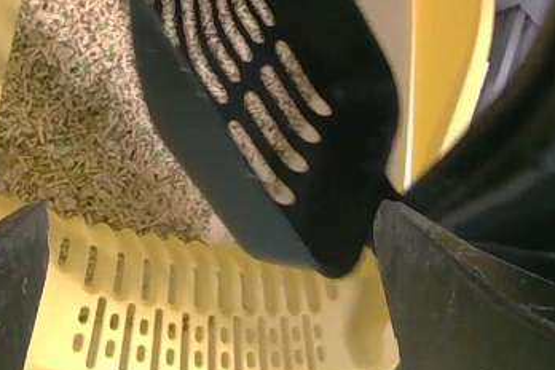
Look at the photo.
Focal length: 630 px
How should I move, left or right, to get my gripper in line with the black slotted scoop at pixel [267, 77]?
right
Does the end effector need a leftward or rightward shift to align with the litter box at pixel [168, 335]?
left
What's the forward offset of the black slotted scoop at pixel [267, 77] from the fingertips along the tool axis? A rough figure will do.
7 centimeters
